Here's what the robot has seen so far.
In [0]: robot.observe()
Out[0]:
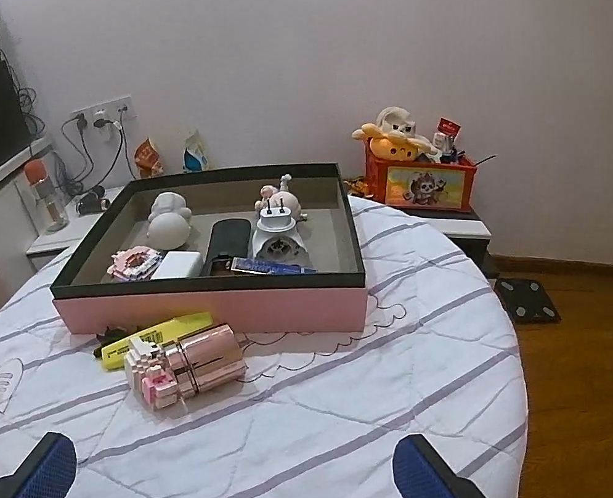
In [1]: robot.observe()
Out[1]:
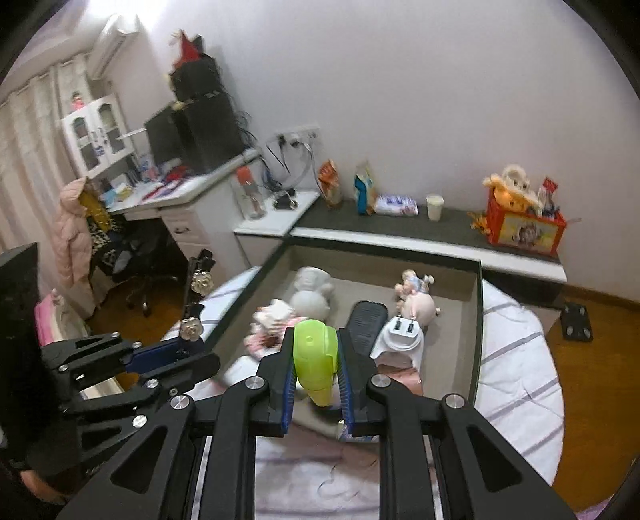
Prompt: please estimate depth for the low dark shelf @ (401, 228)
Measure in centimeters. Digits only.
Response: 94.1

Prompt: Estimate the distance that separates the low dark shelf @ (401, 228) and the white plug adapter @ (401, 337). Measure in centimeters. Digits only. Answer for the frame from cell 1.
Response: 81.2

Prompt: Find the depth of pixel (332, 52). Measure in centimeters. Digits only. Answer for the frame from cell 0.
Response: 113.8

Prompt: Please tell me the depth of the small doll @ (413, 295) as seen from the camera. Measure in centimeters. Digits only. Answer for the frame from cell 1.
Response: 25.6

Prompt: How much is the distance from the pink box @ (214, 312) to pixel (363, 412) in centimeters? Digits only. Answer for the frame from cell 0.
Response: 14.5

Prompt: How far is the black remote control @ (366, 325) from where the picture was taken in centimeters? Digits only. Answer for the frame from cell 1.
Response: 27.9

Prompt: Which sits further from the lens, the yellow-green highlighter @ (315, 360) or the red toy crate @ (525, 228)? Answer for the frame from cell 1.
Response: red toy crate

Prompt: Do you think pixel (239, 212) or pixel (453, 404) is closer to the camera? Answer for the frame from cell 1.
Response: pixel (453, 404)

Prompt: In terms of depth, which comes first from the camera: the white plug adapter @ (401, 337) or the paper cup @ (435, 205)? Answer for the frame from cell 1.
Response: white plug adapter

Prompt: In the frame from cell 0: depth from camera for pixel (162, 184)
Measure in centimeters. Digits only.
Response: 48.7

